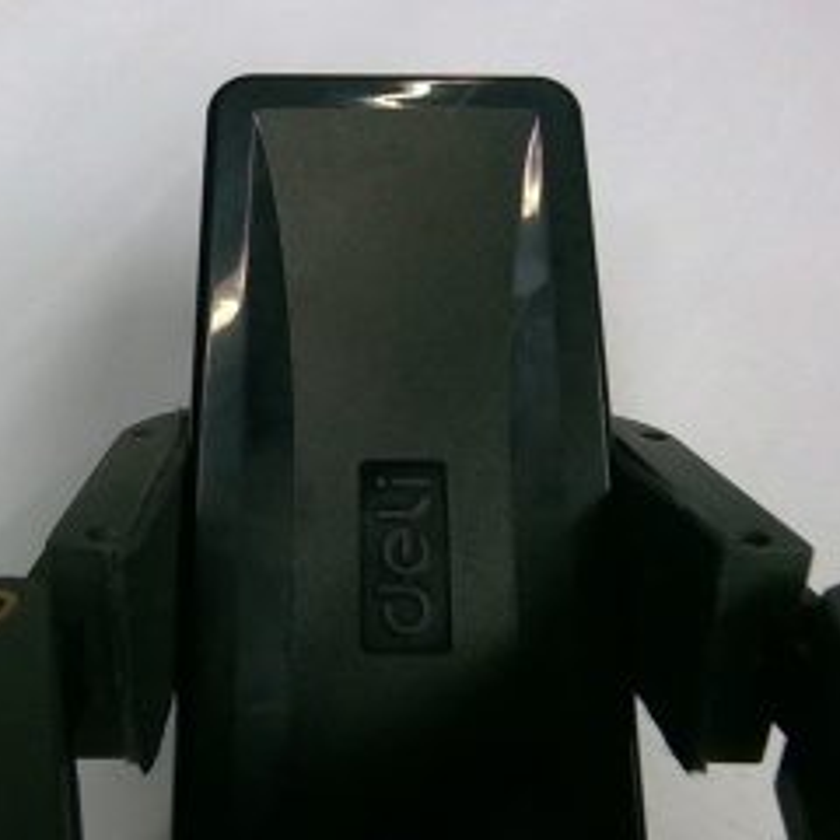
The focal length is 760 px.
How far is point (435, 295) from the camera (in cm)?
8.5
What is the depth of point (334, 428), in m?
0.080
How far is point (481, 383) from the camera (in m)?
0.082
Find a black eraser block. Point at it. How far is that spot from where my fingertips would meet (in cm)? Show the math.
Where the fingertips would meet: pixel (387, 470), depth ≈ 11.4 cm
Black eraser block: pixel (404, 474), depth ≈ 7.9 cm
Forward = object depth − fingertip depth = 7.9 − 11.4 = -3.5 cm
Right of the fingertips ≈ -0.1 cm
Down from the fingertips ≈ -0.2 cm
Straight-line distance = √(forward² + right² + down²) = √((-3.5)² + (-0.1)² + (-0.2)²) = 3.5 cm
